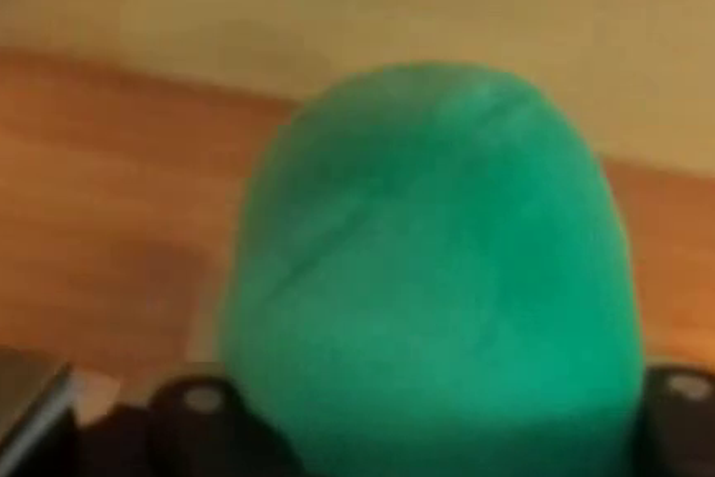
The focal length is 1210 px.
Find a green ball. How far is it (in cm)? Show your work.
Position in the image: (429, 310)
Edges: (219, 333), (638, 333)
Size in the image = 638 - 219 = 419 px
Real size ~ 4.3 cm
Depth = focal length * real size / size in the image = 1210 * 4.3 / 419 = 12.4 cm
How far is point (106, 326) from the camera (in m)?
0.206
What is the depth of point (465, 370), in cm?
11.4
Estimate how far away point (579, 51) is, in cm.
18.1
